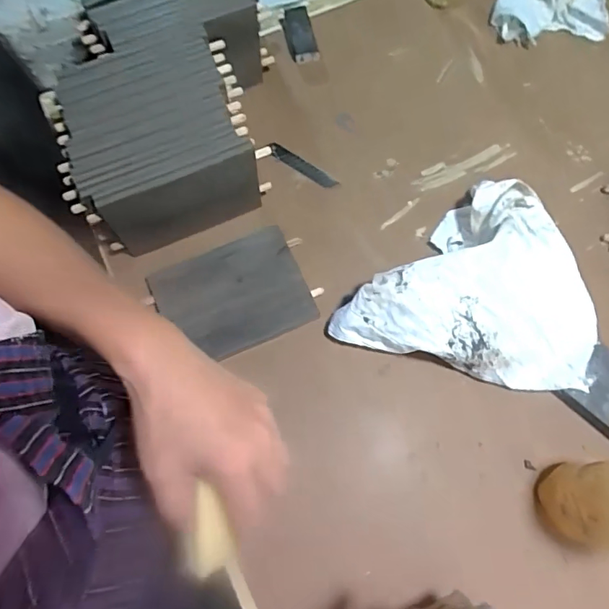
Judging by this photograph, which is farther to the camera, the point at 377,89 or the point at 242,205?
the point at 377,89

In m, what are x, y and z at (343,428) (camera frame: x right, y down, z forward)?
(0.041, 0.130, 0.510)

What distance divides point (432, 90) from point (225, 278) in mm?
353

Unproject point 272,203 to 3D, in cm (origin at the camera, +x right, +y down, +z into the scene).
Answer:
(-3.8, -11.9, 57.6)

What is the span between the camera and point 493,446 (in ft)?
1.620

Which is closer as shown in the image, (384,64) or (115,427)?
(115,427)

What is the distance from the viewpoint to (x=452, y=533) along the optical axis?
0.480 m

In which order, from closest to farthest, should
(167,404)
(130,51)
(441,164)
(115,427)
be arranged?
(167,404) → (115,427) → (130,51) → (441,164)

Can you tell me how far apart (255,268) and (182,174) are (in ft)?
0.407

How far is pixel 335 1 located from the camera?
0.661 metres

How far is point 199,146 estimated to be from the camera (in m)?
0.463

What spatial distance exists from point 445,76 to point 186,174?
366mm

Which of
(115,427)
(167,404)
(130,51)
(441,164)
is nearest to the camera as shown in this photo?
(167,404)

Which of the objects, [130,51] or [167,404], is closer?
[167,404]

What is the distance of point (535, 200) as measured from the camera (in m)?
0.499

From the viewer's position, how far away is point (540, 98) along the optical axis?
61.9 cm

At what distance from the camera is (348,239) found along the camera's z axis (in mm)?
555

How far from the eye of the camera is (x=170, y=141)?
0.466m

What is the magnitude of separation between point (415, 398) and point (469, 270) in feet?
0.479

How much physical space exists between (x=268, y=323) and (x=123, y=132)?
234 mm

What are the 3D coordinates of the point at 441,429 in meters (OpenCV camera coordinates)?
(0.140, 0.128, 0.499)

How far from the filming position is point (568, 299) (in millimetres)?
495

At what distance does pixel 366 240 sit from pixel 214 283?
0.582 feet
